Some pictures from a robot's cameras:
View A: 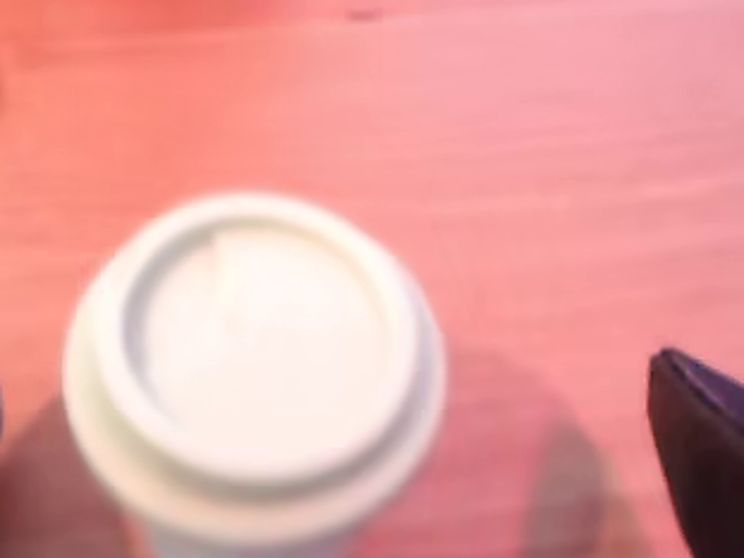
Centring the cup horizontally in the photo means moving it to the right.
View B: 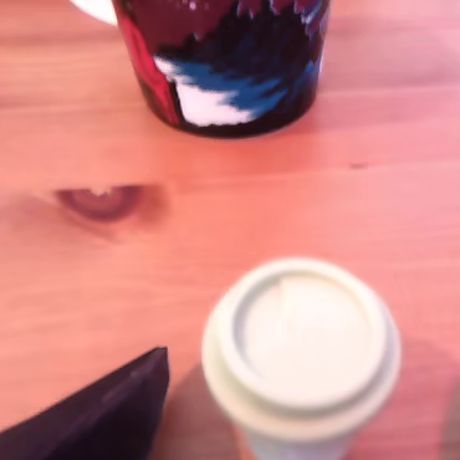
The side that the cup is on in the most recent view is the right.
